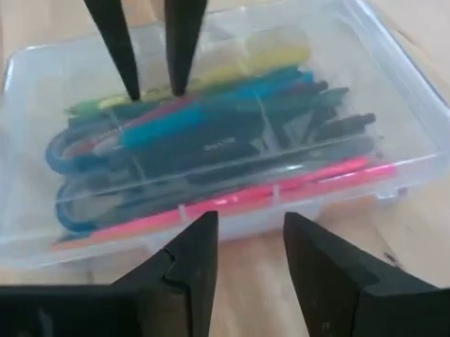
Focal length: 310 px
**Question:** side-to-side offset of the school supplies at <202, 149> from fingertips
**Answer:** Left 0.022 metres

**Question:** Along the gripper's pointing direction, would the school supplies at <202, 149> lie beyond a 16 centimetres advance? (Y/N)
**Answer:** N

